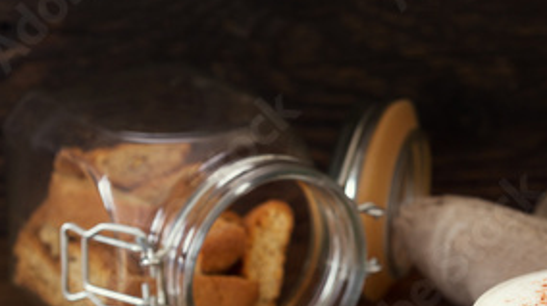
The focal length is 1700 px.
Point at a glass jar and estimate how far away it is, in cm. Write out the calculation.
Position in the image: (205, 210)
Endpoints: (12, 195), (390, 229)
Apparent span = √((390 - 12)² + (229 - 195)²) = 380 px
True span ≈ 16.9 cm
Depth = focal length × true span / apparent span = 1700 × 16.9 / 380 = 75.6 cm
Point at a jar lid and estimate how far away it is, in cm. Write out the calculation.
Position in the image: (384, 181)
Endpoints: (380, 297), (384, 102)
Apparent span = √((384 - 380)² + (297 - 102)²) = 195 px
True span ≈ 9.3 cm
Depth = focal length × true span / apparent span = 1700 × 9.3 / 195 = 81.1 cm
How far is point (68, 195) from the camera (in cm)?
74.4
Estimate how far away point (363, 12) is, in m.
0.88
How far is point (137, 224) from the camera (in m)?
0.72
